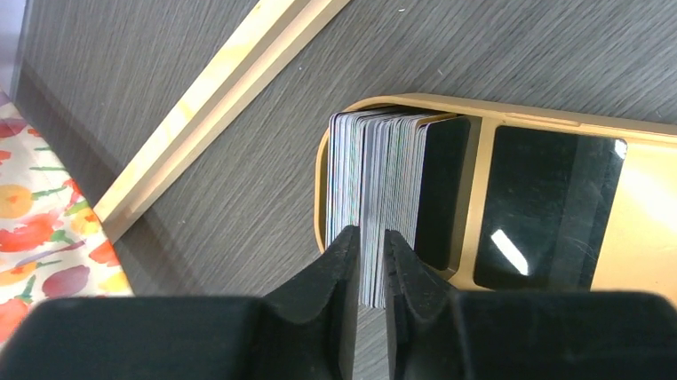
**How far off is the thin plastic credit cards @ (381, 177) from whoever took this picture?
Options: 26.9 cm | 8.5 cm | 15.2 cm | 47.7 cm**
15.2 cm

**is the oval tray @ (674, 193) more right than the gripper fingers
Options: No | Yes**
Yes

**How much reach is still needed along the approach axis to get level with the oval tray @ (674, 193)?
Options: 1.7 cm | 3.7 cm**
1.7 cm

